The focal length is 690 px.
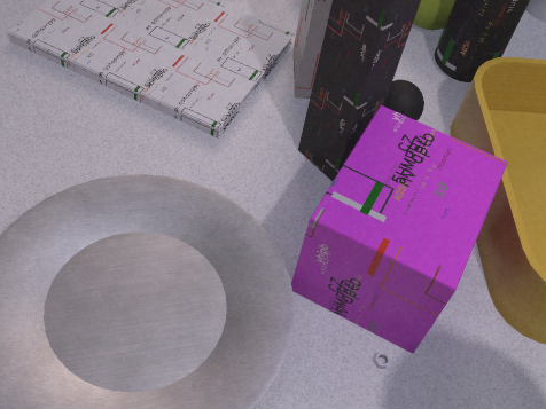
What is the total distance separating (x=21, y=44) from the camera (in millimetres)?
616

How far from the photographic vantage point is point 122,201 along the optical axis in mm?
518

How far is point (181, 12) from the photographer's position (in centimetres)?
65.8

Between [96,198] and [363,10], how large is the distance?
0.775 ft

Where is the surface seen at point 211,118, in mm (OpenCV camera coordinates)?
(-52, -73, 579)

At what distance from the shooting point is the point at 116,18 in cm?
64.0

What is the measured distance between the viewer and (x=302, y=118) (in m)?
0.61

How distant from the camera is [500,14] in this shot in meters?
0.59

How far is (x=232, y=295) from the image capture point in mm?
488

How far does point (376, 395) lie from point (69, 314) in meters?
0.21

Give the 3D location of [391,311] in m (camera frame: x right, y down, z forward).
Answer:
(0.079, 0.071, 0.459)

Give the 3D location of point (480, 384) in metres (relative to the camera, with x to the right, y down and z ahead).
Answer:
(0.144, 0.125, 0.477)

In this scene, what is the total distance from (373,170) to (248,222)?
10.9 cm

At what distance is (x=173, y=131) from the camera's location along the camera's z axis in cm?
58.1

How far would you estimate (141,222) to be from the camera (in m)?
0.51
